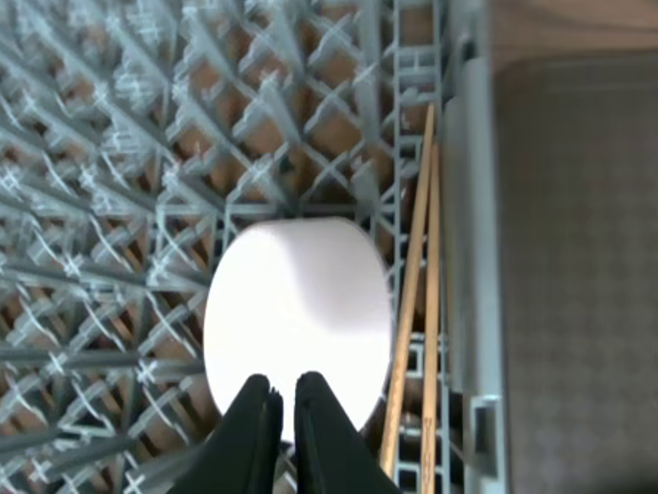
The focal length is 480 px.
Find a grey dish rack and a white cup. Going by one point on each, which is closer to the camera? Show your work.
Grey dish rack: pixel (87, 113), depth ≈ 38.0 cm
White cup: pixel (298, 305), depth ≈ 22.6 cm
Compare the depths: 22.6 < 38.0
Answer: white cup
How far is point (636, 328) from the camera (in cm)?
26.9
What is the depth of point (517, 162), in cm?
30.5
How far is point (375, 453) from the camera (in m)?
0.28
